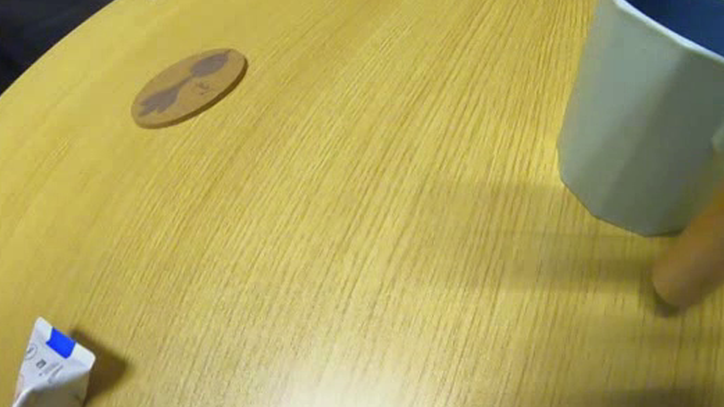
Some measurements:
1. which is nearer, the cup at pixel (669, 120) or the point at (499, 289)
The cup at pixel (669, 120) is the nearer one.
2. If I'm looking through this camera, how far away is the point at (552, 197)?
Estimated at 180 millimetres.
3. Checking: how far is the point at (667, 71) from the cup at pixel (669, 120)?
19 millimetres or so.
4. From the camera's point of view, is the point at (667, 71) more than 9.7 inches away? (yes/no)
no
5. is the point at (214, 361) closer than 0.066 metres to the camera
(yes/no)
no
